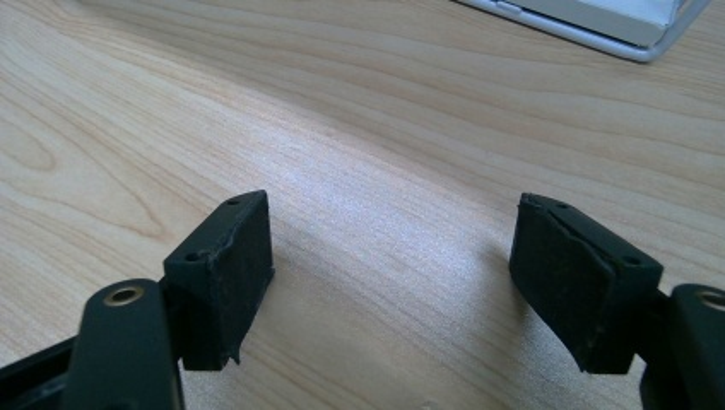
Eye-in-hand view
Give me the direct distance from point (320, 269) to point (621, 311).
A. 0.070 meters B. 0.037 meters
A
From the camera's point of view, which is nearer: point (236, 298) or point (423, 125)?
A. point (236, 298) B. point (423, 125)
A
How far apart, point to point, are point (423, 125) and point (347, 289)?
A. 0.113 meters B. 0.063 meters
B
